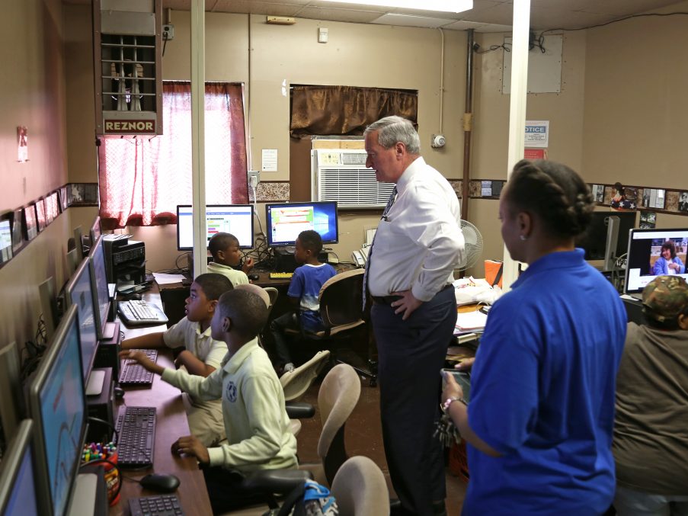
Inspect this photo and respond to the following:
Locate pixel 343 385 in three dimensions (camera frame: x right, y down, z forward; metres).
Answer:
(0.00, 0.44, 2.33)

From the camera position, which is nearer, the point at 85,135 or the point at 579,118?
the point at 85,135

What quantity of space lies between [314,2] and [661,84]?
2.72 metres

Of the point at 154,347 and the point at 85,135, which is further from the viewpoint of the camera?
the point at 85,135

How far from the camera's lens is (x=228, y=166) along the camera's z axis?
18.3ft

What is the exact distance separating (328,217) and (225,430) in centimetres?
336

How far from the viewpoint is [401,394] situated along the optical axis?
2805 millimetres

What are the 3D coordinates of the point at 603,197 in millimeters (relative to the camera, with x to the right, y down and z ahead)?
(2232, -519, 5918)

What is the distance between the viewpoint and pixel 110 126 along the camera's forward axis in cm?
374

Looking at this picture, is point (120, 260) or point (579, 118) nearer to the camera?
point (120, 260)

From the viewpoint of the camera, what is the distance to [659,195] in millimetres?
5289

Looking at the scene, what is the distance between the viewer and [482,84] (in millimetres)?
6260

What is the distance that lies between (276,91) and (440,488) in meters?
3.76

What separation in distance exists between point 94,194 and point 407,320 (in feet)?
10.6

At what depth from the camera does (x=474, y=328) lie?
3.31m

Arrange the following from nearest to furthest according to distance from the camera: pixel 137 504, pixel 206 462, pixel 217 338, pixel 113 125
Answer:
pixel 137 504
pixel 206 462
pixel 217 338
pixel 113 125

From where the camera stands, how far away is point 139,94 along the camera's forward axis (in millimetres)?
3796

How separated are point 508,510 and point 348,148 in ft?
15.5

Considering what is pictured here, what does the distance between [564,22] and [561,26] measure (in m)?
0.17

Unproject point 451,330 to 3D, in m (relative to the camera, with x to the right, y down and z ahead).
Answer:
(0.45, 0.31, 2.88)

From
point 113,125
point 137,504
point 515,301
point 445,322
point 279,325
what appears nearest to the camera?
point 515,301

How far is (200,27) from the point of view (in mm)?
2965

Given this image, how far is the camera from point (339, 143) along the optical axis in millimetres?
5926
